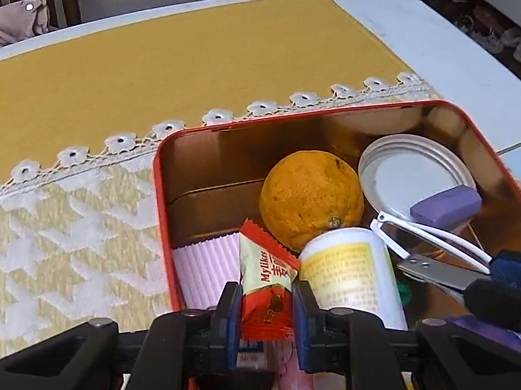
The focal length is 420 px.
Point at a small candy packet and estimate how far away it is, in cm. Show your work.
Location: (268, 267)
Edges: (241, 280), (293, 280)
Span in the image = 293 − 241 = 52 px
Actual span ≈ 2.0 cm
Distance from the camera = focal length × actual span / span in the image = 420 × 2.0 / 52 = 16.2 cm
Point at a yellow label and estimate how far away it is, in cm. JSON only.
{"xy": [341, 275], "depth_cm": 17.9}
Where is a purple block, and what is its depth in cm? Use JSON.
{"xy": [454, 206], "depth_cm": 21.4}
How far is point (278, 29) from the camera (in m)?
0.389
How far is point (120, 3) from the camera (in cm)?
101.4
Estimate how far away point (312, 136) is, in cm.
23.7
